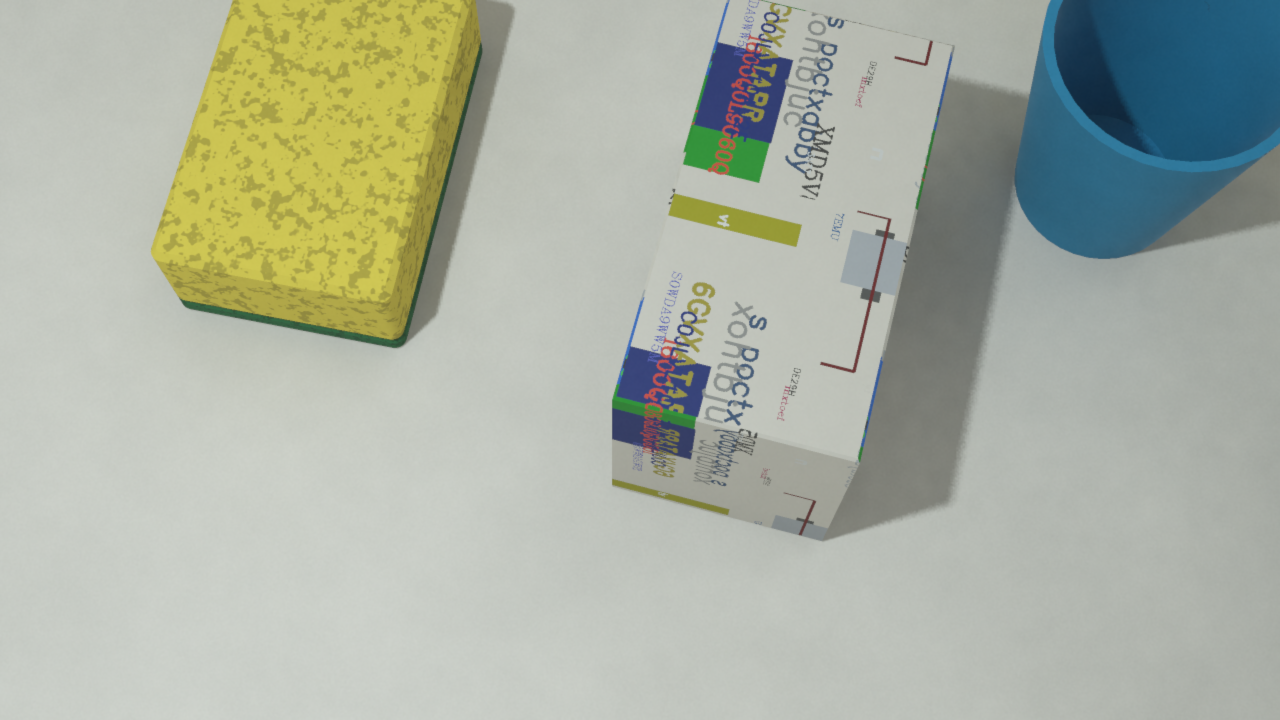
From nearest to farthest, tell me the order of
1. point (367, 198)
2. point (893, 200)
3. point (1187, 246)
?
point (893, 200)
point (367, 198)
point (1187, 246)

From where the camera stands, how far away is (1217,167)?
1.393ft

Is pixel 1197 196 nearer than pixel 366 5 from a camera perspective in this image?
Yes

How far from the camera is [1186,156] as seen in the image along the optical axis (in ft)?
1.63

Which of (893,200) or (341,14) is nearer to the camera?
(893,200)

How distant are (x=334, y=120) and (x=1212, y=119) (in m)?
0.26

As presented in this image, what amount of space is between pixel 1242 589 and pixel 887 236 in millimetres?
153

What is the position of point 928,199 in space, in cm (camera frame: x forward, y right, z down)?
(50.8, 8.9, -4.9)

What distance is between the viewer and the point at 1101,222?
0.47m

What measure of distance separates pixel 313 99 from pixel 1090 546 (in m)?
0.26

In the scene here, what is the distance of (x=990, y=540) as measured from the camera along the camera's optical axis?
1.545ft

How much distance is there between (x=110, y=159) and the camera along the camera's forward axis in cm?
50.8

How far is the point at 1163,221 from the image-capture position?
0.47 metres

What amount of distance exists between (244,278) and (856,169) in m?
0.17

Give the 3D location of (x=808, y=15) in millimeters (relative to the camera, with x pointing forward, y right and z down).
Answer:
(440, 45, -92)

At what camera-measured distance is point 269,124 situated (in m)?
0.47

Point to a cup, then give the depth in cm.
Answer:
(1150, 104), 50.3 cm

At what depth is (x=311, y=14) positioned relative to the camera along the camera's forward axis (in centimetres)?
48.4
